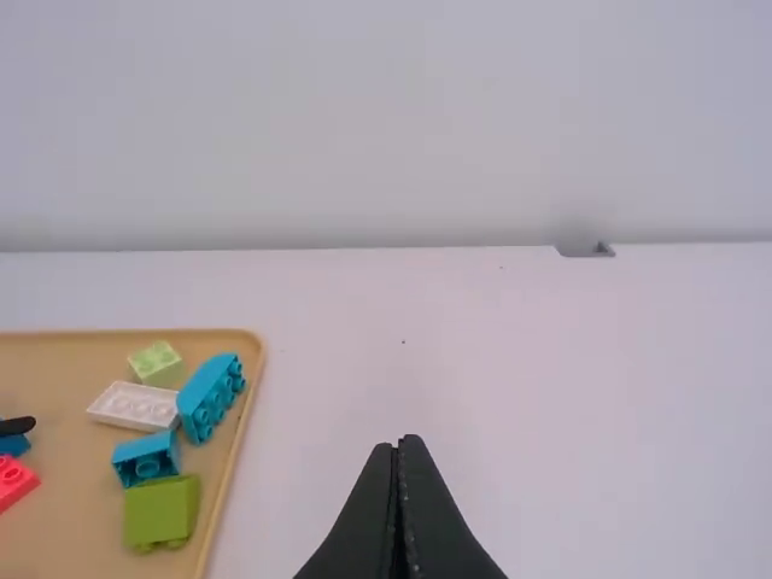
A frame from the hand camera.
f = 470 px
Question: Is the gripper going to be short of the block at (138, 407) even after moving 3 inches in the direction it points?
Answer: Yep

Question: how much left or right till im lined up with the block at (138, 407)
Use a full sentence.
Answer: Measured sideways from the fingers, the position of the block at (138, 407) is 183 millimetres left.

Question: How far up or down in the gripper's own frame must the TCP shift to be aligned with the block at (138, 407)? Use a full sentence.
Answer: The up/down move of the end effector in its own frame that lines it up with the block at (138, 407) is 145 millimetres down.

